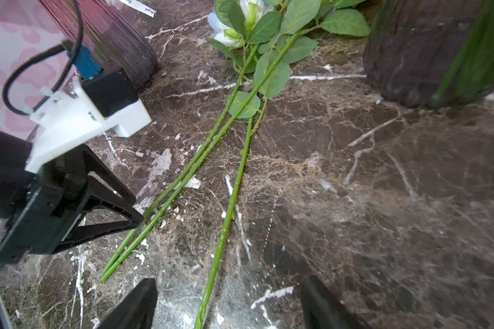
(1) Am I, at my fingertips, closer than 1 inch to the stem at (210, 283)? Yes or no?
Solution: No.
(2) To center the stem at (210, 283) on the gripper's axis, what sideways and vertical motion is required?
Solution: Left 0.5 inches; down 2.6 inches.
